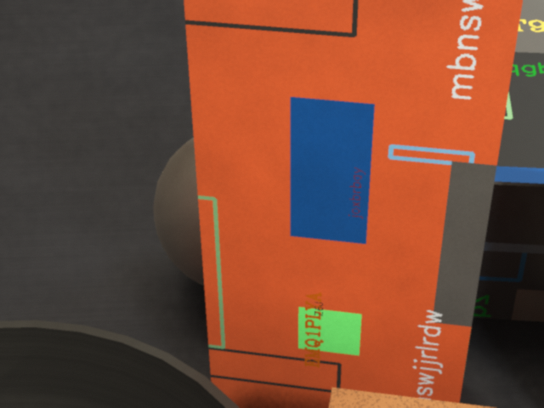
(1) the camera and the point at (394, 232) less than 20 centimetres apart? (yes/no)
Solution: no
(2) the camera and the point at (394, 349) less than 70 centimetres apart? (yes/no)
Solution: yes
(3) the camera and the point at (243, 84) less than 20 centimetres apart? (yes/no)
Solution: no
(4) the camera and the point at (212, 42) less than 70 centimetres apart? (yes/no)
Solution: yes
